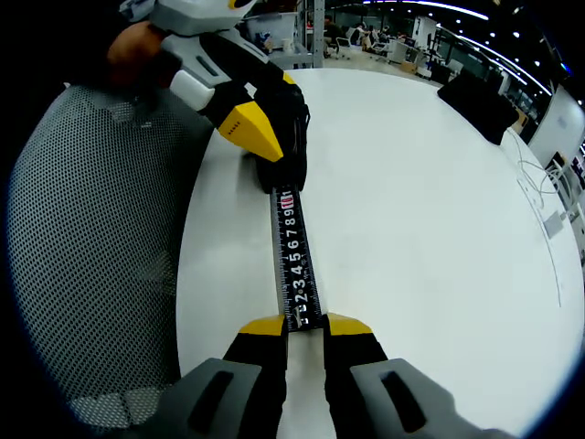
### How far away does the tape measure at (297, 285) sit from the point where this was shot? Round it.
about 0.13 metres

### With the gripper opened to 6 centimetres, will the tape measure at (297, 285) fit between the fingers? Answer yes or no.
yes

